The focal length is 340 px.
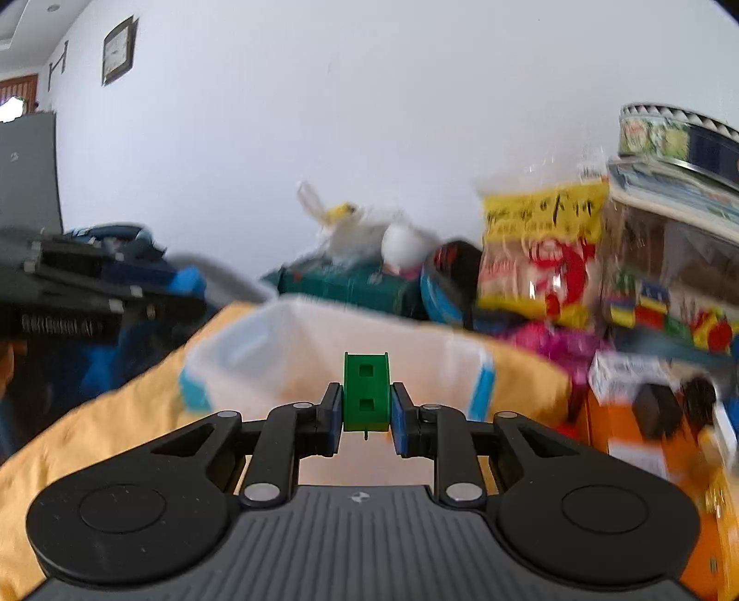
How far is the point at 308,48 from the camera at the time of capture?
0.643m

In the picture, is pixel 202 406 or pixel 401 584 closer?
pixel 401 584

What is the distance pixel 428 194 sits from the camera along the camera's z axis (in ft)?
2.269

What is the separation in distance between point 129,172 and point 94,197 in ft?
1.378

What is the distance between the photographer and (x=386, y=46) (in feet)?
1.893

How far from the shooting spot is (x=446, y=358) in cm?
36.4

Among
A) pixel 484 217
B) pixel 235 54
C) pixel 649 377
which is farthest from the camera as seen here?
pixel 235 54

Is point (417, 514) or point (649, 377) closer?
point (417, 514)

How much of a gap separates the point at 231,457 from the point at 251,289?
3.309ft

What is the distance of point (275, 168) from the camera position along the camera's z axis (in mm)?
817

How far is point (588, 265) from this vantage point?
0.434m

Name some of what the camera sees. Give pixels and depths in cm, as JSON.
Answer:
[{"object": "yellow cloth", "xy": [93, 430], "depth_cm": 34.1}]

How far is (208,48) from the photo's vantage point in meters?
0.731

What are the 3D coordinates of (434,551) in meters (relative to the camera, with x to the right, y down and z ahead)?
(0.010, 0.035, 0.040)

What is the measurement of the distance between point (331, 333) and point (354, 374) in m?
0.284

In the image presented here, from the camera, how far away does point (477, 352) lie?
33.7 cm

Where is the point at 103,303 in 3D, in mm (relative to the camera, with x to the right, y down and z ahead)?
(-110, -3, 114)

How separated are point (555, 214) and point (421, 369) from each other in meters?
0.346
